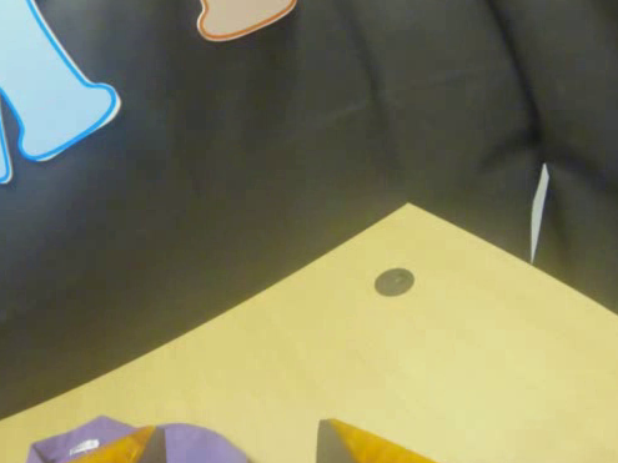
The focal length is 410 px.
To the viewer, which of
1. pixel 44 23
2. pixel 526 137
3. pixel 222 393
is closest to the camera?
pixel 44 23

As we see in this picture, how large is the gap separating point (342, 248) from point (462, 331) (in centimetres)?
29.5

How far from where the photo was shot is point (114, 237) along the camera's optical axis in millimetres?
505

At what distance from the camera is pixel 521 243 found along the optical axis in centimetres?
75.7

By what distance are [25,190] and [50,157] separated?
0.211ft

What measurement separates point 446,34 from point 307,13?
21.6cm

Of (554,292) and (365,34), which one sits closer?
(554,292)

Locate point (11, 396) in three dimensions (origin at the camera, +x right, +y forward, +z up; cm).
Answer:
(-53.2, 52.7, -34.9)

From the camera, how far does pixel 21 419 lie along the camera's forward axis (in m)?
0.511

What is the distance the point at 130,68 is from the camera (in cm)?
41.8

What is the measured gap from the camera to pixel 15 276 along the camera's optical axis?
464 mm

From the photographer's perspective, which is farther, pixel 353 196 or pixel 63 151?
pixel 353 196

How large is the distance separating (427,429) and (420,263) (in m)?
0.292

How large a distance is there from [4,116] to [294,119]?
0.400m

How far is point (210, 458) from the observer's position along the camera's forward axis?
1.131 feet

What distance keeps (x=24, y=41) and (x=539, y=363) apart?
710 millimetres

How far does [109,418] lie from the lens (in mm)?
436

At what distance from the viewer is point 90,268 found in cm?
50.7

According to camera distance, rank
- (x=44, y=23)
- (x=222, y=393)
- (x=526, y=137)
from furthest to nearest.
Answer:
(x=526, y=137) → (x=222, y=393) → (x=44, y=23)

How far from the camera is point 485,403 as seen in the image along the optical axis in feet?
1.110

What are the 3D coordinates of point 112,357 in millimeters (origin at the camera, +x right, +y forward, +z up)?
(-319, 576, -240)

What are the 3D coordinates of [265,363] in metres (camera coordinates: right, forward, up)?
(-0.053, 0.502, -0.198)

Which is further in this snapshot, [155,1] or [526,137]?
[526,137]
